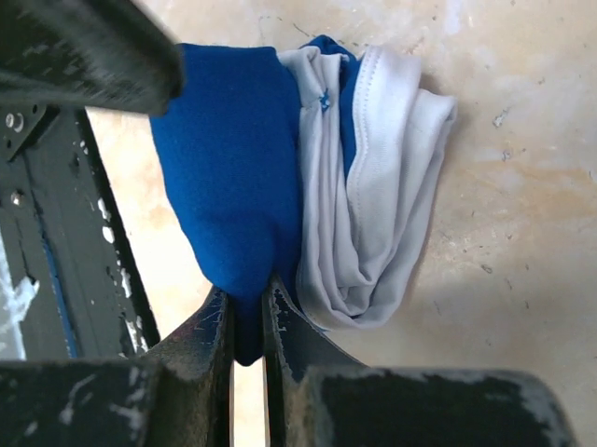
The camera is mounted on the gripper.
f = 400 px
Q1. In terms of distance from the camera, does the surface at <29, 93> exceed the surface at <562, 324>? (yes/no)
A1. No

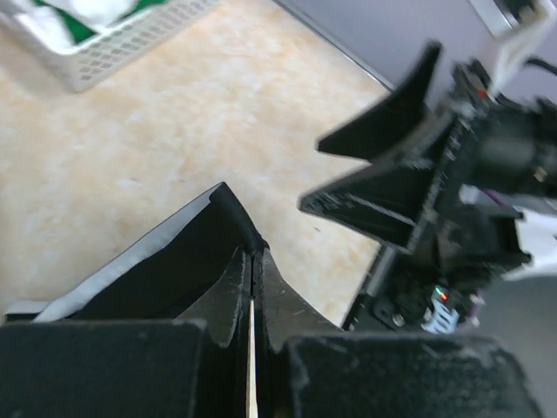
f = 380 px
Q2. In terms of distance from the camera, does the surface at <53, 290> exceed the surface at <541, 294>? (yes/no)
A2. No

